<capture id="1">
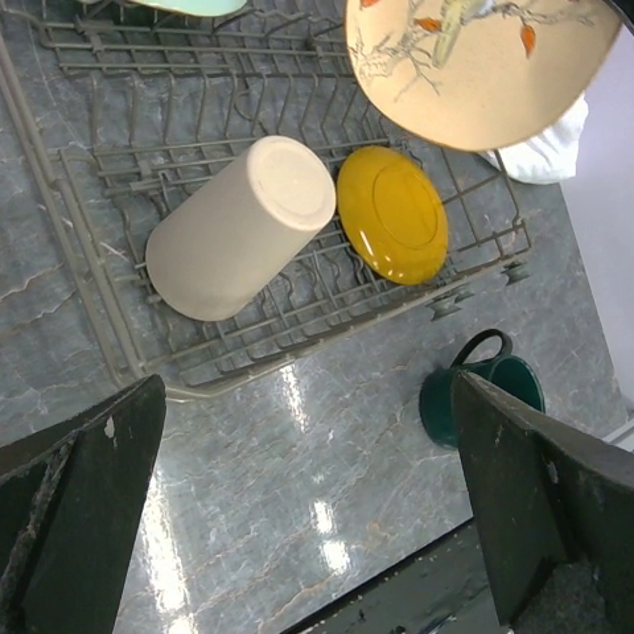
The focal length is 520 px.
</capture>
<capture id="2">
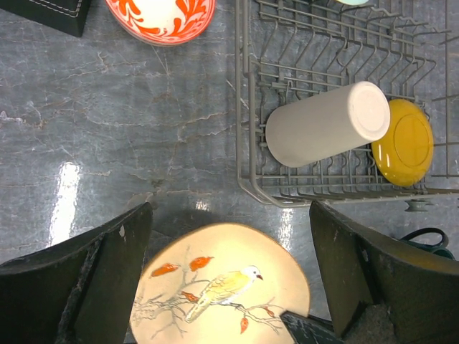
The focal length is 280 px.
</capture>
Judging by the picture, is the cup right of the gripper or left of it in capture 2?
right
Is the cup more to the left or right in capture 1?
right
